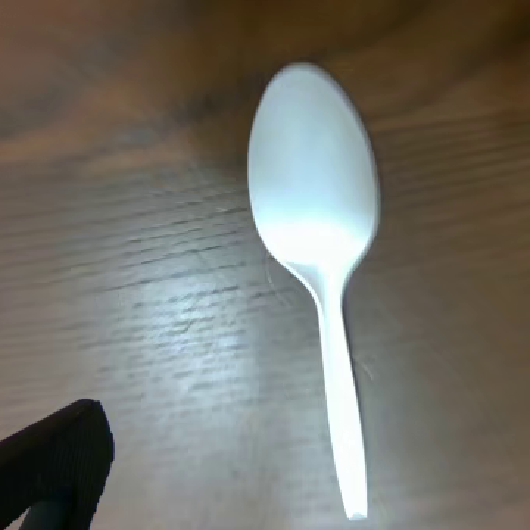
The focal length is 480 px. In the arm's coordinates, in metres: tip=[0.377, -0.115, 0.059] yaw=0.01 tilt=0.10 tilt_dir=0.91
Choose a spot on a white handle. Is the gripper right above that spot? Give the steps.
White handle: pixel (337, 365)
Where the gripper would land: (313, 296)
Gap right in the image ≈ 0.009 m
Gap up in the image ≈ -0.027 m
Image right, in the arm's axes = (cos(yaw), sin(yaw)) = (cos(0.01), sin(0.01)) = (1.000, 0.010)
Image up, in the arm's axes = (-sin(yaw), cos(yaw)) = (-0.010, 1.000)
Move = gap right × image right + gap up × image up = 0.009 × (1.000, 0.010) + (-0.027) × (-0.010, 1.000) = (0.009, -0.027) m
Goal = tip + move = (0.377, -0.115) + (0.009, -0.027) = (0.386, -0.142) m
Distance to move = √(0.009² + (-0.027)²) = 0.028 m
Lined up (within 0.02 m)? 0.028 ≥ 0.02, so no
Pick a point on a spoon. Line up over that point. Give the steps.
Spoon: pixel (311, 164)
Where the gripper would land: (313, 296)
Gap right in the image ≈ -0.001 m
Gap up in the image ≈ 0.044 m
Image right, in the arm's axes = (cos(yaw), sin(yaw)) = (cos(0.01), sin(0.01)) = (1.000, 0.010)
Image up, in the arm's axes = (-sin(yaw), cos(yaw)) = (-0.010, 1.000)
Move = gap right × image right + gap up × image up = -0.001 × (1.000, 0.010) + 0.044 × (-0.010, 1.000) = (-0.001, 0.044) m
Goal = tip + move = (0.377, -0.115) + (-0.001, 0.044) = (0.376, -0.071) m
Distance to move = √((-0.001)² + 0.044²) = 0.044 m
Already lined up (within 0.02 m)? 0.044 ≥ 0.02, so no
